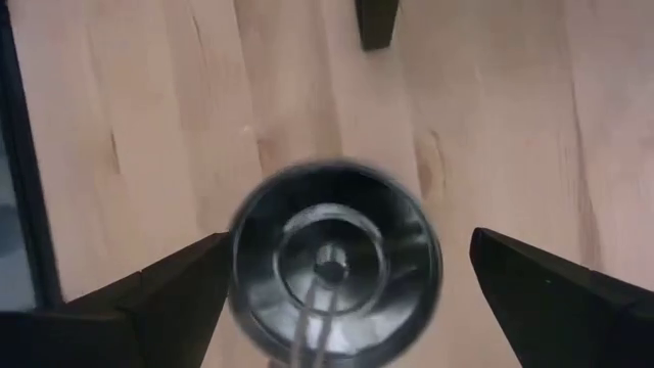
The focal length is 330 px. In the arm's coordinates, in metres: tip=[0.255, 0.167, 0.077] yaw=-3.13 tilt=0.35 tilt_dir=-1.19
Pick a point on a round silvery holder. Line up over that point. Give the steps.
Round silvery holder: at (337, 271)
Where the gripper would land: (357, 234)
Offset right in the image ~ -0.007 m
Offset up in the image ~ -0.013 m
Image right, in the arm's axes = (cos(yaw), sin(yaw)) = (cos(-3.13), sin(-3.13)) = (-1.000, -0.012)
Image up, in the arm's axes = (-sin(yaw), cos(yaw)) = (0.012, -1.000)
Move = offset right * image right + offset up * image up = -0.007 * (-1.000, -0.012) + (-0.013) * (0.012, -1.000) = (0.007, 0.013) m
Target = tip + move = (0.255, 0.167) + (0.007, 0.013) = (0.262, 0.180) m
Length of the move = sqrt(0.007**2 + 0.013**2) = 0.015 m
Lined up before the move (within 0.02 m)? 0.015 < 0.02, so yes
